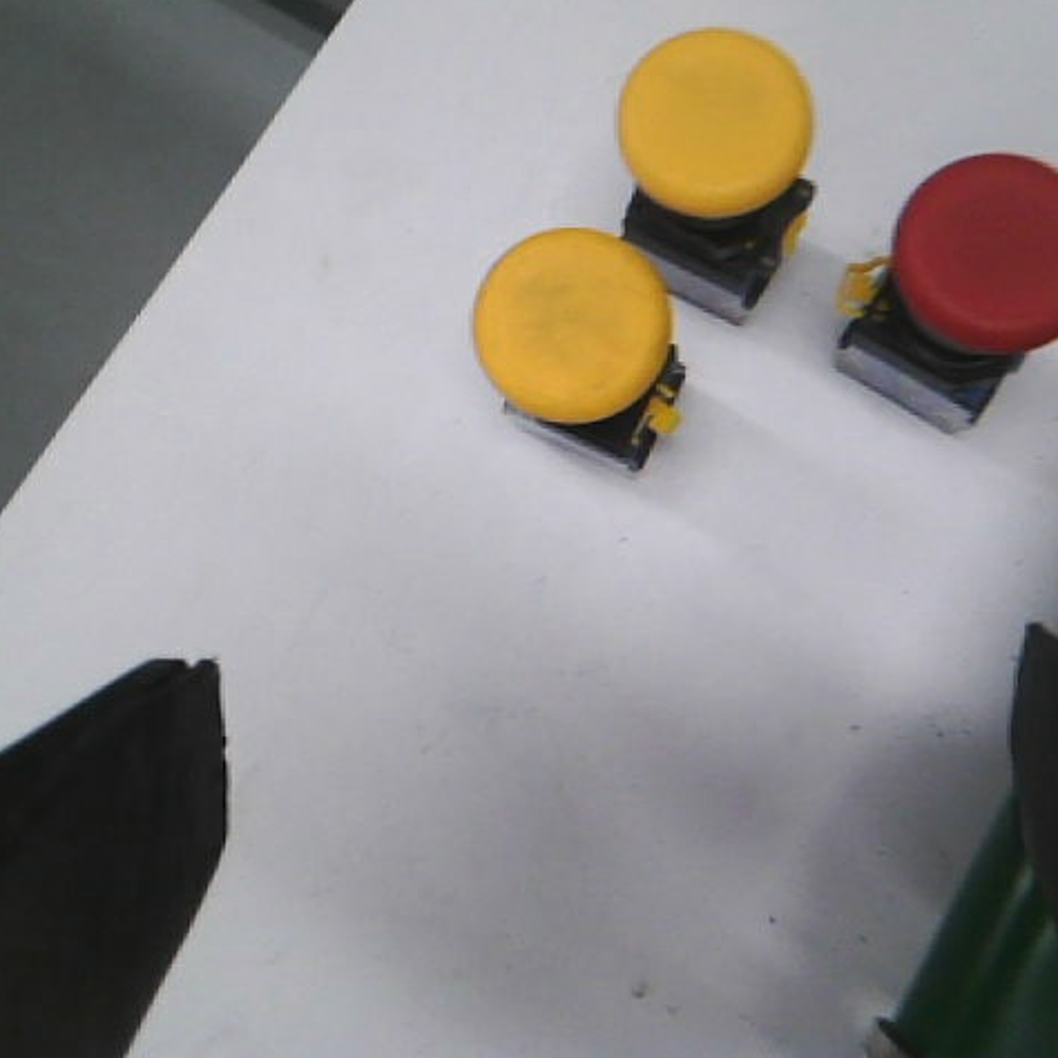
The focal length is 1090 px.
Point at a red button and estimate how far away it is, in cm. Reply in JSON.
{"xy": [998, 248], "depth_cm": 20.2}
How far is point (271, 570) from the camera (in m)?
0.28
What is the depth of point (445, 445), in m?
0.28
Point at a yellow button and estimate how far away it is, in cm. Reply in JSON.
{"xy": [715, 108], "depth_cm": 21.1}
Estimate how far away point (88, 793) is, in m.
0.08
